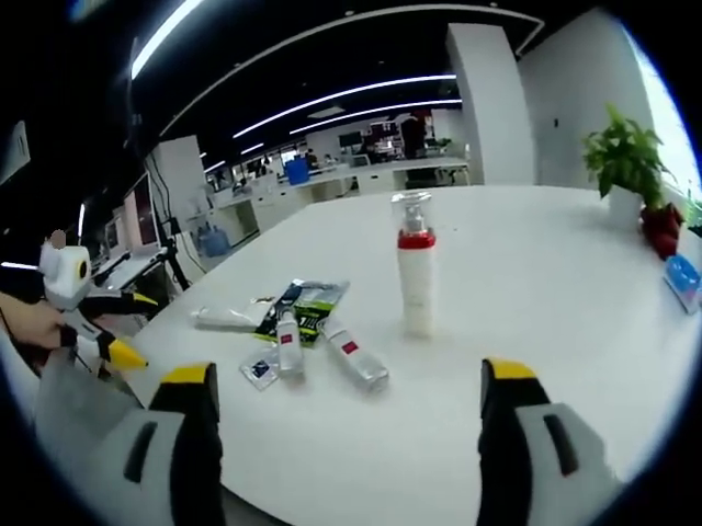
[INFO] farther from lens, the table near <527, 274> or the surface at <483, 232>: surface at <483, 232>
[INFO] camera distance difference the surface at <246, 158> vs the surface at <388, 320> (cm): 505.9
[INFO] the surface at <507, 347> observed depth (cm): 20.1
